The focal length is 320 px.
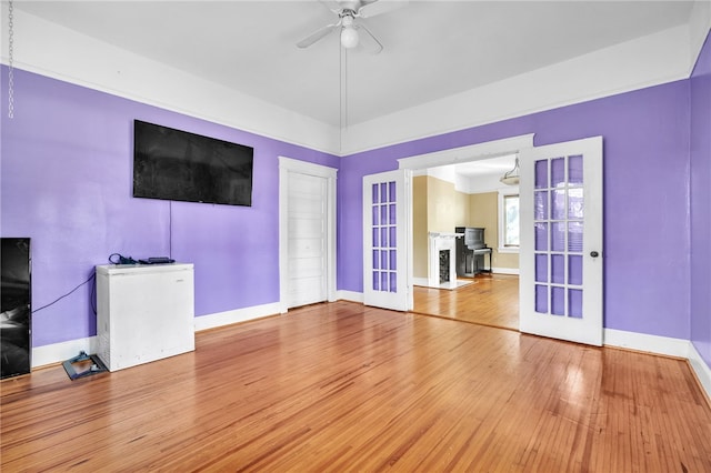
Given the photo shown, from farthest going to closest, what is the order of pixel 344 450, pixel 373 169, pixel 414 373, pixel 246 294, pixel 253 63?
pixel 373 169 > pixel 246 294 > pixel 253 63 > pixel 414 373 > pixel 344 450

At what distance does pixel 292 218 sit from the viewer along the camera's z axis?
497cm

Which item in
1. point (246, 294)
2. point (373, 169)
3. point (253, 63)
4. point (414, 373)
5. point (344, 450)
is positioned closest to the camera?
point (344, 450)

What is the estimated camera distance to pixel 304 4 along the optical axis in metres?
2.60

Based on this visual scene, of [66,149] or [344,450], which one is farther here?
[66,149]

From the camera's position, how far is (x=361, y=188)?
5.34m

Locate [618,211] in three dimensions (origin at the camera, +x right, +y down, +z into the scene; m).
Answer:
(2.59, -0.25, 3.12)

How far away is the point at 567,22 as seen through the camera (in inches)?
111

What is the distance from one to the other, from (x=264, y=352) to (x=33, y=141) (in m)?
2.71

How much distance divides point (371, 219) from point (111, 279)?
3.42m

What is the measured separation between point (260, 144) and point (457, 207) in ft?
19.4

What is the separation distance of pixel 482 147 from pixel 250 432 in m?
3.84

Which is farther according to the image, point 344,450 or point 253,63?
point 253,63

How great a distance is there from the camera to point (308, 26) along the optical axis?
2.89 metres

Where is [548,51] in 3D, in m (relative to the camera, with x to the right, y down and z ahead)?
(1.98, -1.90, 3.26)

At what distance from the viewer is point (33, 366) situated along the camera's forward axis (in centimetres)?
265

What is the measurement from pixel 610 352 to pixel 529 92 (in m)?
2.87

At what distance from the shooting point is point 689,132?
2.80 m

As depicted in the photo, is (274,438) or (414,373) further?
(414,373)

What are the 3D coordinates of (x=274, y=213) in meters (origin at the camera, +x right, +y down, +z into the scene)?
(-1.16, -0.33, 4.55)

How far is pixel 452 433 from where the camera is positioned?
1773 mm

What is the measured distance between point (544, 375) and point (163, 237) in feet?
12.7

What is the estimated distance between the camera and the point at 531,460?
1.56 metres
